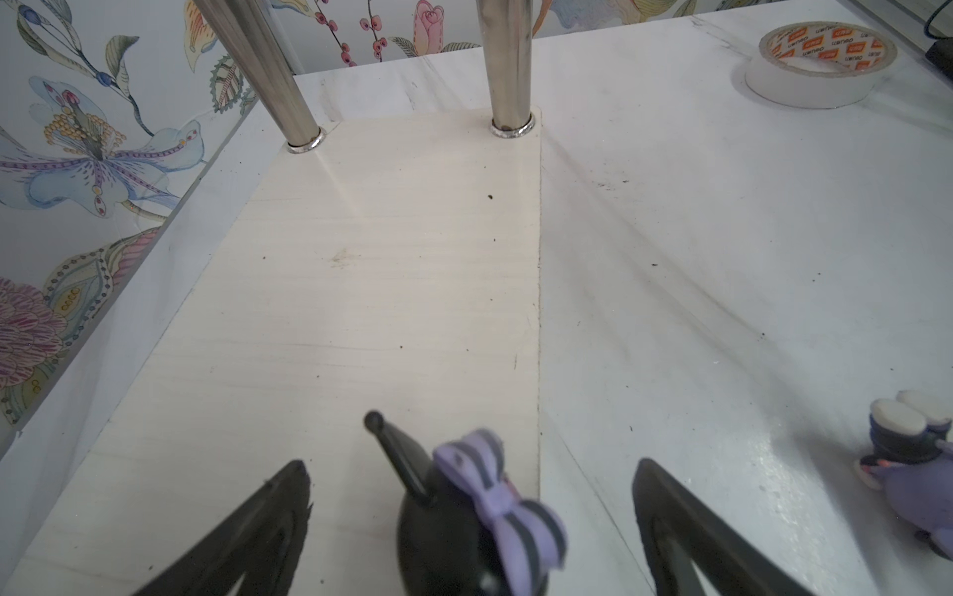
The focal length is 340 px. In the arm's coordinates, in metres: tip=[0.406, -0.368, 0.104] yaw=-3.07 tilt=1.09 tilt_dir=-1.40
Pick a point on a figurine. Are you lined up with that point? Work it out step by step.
Figurine: pixel (481, 541)
Spot straight below the gripper: (468, 482)
Gap right in the picture: about 0.006 m
Gap up in the picture: about -0.012 m
Picture right, in the arm's axes = (cos(yaw), sin(yaw)) = (cos(-3.07), sin(-3.07)) = (-0.997, -0.072)
Picture up, in the arm's axes = (-sin(yaw), cos(yaw)) = (0.072, -0.997)
Move = gap right * picture right + gap up * picture up = 0.006 * (-0.997, -0.072) + (-0.012) * (0.072, -0.997) = (-0.007, 0.012) m
Goal = tip + move = (0.406, -0.368) + (-0.007, 0.012) = (0.399, -0.356) m
Distance to move = sqrt((-0.007)^2 + 0.012^2) = 0.014 m
Lined up (within 0.02 m)? 0.014 < 0.02, so yes
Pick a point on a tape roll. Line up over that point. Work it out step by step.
Tape roll: pixel (822, 77)
Spot straight below the gripper: (468, 482)
Gap right in the picture: about 0.276 m
Gap up in the picture: about 0.268 m
Picture right, in the arm's axes = (cos(yaw), sin(yaw)) = (cos(-3.07), sin(-3.07)) = (-0.997, -0.072)
Picture up, in the arm's axes = (-sin(yaw), cos(yaw)) = (0.072, -0.997)
Move = gap right * picture right + gap up * picture up = 0.276 * (-0.997, -0.072) + 0.268 * (0.072, -0.997) = (-0.256, -0.287) m
Goal = tip + move = (0.406, -0.368) + (-0.256, -0.287) = (0.150, -0.655) m
Distance to move = sqrt((-0.256)^2 + (-0.287)^2) = 0.385 m
Lined up before moving (within 0.02 m)? 0.385 >= 0.02, so no
